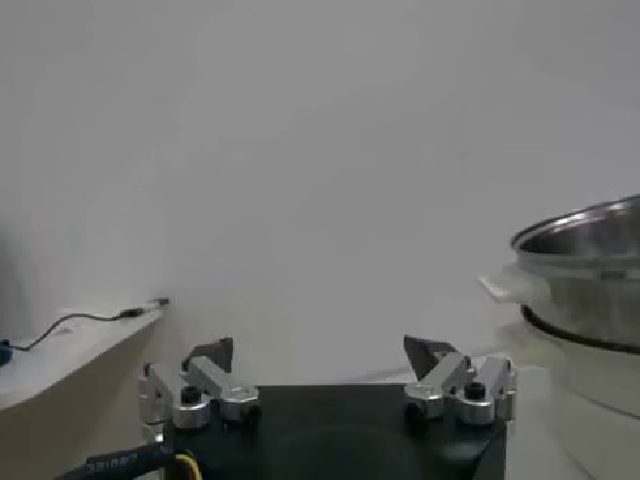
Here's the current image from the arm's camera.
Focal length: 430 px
Along the camera's viewing axis, the surface at (8, 137) is 29 inches out.
Between the surface at (575, 278) and the surface at (438, 31), the one more in the foreground is the surface at (575, 278).
The surface at (232, 277) lies at roughly 29 inches from the camera.
The depth of the surface at (438, 137) is 27 inches.
The vector from the surface at (575, 278) to the surface at (8, 137) has a length of 35 inches.
Depth-wise, of the surface at (618, 58) and the surface at (591, 260), the nearer is the surface at (591, 260).
